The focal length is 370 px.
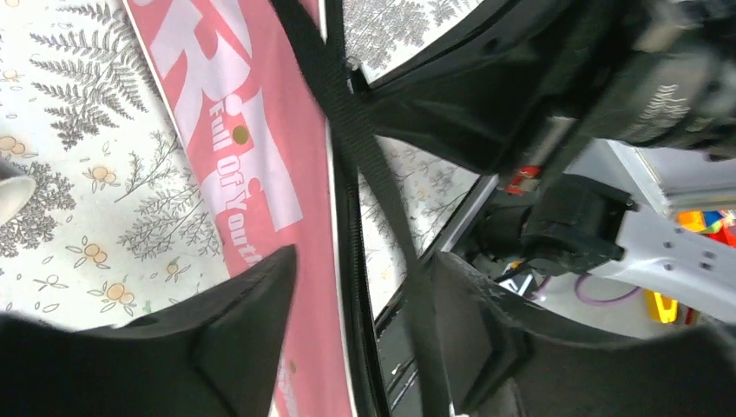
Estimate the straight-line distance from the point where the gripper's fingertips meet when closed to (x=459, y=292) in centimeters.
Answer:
4.8

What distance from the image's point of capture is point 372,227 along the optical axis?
0.388 m

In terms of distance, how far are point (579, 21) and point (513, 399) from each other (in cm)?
11.7

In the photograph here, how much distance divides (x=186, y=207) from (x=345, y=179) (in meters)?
0.209

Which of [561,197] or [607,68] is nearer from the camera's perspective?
[607,68]

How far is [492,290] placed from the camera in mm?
100

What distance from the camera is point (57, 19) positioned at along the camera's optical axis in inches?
11.35

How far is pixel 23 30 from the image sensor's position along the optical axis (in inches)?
11.00

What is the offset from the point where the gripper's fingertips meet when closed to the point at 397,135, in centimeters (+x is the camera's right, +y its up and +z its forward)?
(1.6, 5.8, 4.3)

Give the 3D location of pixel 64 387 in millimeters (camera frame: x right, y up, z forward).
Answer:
(-35, -20, 43)

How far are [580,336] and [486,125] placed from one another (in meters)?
0.121

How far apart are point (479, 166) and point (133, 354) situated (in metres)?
0.167

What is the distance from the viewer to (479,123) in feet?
0.559

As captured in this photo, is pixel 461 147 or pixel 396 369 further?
pixel 396 369

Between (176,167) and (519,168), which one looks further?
(176,167)

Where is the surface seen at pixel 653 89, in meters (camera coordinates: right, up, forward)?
(0.105, 0.046, 0.137)

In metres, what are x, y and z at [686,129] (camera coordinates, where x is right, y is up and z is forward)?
(0.128, 0.034, 0.149)

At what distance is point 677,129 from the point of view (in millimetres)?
150

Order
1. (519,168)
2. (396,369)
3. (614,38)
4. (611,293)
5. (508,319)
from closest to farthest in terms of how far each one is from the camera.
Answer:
(508,319) < (614,38) < (519,168) < (396,369) < (611,293)

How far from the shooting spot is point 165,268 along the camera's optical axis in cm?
30.7

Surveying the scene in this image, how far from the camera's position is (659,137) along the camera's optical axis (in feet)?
0.510

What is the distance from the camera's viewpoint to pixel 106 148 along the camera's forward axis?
296mm

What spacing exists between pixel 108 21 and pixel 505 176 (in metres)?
0.336

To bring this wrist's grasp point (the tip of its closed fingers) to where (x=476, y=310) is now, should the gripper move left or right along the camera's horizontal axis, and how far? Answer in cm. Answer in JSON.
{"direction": "right", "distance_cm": 2.9}

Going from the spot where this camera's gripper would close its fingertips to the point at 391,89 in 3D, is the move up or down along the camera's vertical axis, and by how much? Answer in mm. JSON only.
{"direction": "up", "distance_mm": 76}

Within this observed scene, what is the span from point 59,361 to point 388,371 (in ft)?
1.227

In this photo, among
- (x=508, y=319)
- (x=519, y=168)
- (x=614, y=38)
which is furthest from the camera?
(x=519, y=168)
